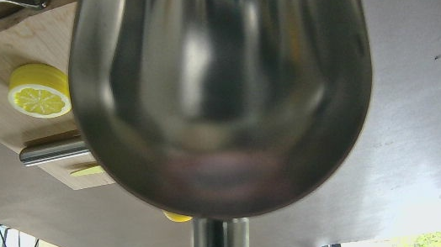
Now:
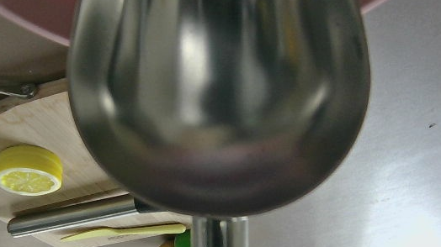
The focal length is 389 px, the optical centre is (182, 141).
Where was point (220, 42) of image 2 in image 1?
moved
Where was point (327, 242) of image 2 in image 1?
[330, 190]
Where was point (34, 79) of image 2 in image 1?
out of view
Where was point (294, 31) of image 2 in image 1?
on the gripper
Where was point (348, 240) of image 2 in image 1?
[350, 189]
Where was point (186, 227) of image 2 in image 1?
hidden
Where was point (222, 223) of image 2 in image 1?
moved
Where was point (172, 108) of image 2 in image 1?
moved
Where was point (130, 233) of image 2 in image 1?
hidden
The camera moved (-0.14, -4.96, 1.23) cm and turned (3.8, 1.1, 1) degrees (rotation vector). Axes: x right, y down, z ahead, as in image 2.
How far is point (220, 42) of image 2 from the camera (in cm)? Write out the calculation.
Same point in image 1: it moved, so can't triangulate
Depth by eye ≈ 8.2 cm
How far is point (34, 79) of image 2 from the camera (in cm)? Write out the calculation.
Same point in image 1: out of view, so can't triangulate
Depth by eye ≈ 30.6 cm
